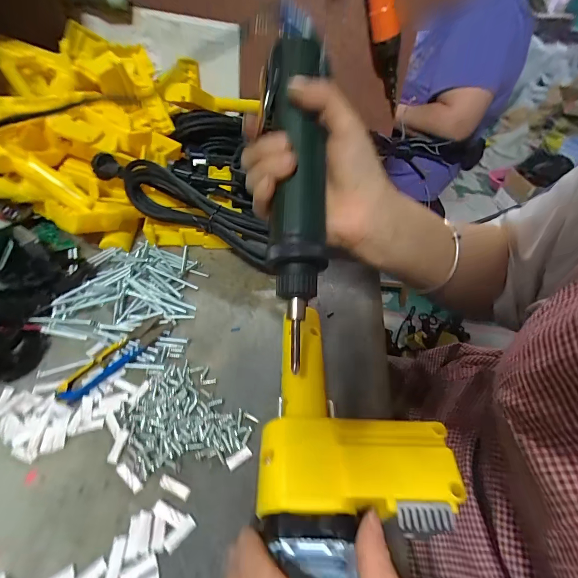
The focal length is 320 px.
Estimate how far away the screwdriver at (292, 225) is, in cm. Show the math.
Opposite edges: (288, 38), (296, 373)
Real size across the line of sight ≈ 23.4 cm
Size in the image = sqrt((296 - 288)^2 + (373 - 38)^2) = 335 px
Distance from the camera = focal length * real size / size in the image = 320 * 23.4 / 335 = 22.4 cm
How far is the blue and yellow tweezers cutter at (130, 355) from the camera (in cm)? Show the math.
Opposite edges: (57, 399), (167, 320)
Real size across the line of sight ≈ 11.8 cm
Size in the image = sqrt((167 - 57)^2 + (399 - 320)^2) = 135 px
Distance from the camera = focal length * real size / size in the image = 320 * 11.8 / 135 = 28.0 cm
